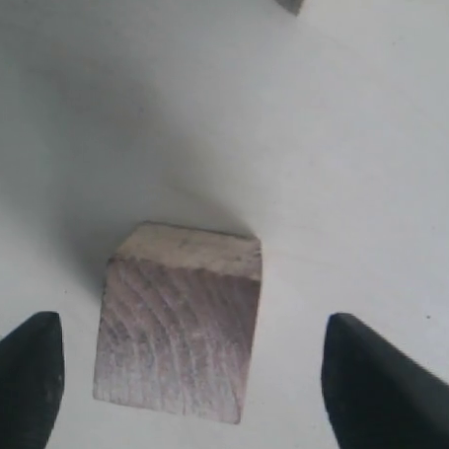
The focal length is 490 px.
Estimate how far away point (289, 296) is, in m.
0.160
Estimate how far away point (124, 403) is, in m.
0.125
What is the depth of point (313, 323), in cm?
16.1
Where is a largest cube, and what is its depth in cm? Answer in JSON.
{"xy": [181, 295], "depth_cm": 11.9}
